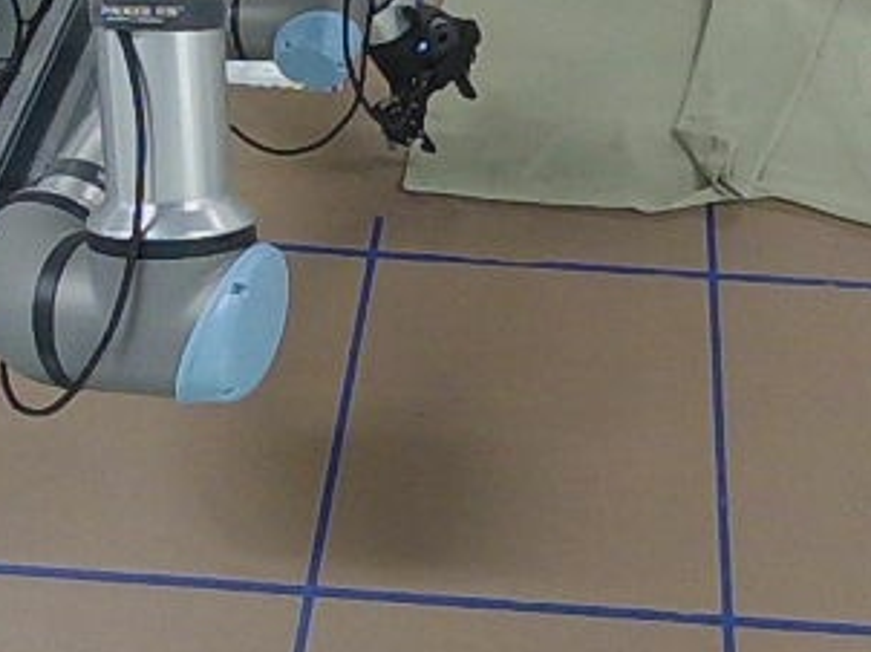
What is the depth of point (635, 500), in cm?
107.6
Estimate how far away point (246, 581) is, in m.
1.027
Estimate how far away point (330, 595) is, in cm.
101.7
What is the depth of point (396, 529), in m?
1.056
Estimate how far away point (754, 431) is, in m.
1.119
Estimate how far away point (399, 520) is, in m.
1.062
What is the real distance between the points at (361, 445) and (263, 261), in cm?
41.0
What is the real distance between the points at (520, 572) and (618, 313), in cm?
32.3
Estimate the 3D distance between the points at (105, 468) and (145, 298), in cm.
45.2
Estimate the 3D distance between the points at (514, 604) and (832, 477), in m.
0.350
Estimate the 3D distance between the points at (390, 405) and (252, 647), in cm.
28.0
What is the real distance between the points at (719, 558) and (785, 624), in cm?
8.5
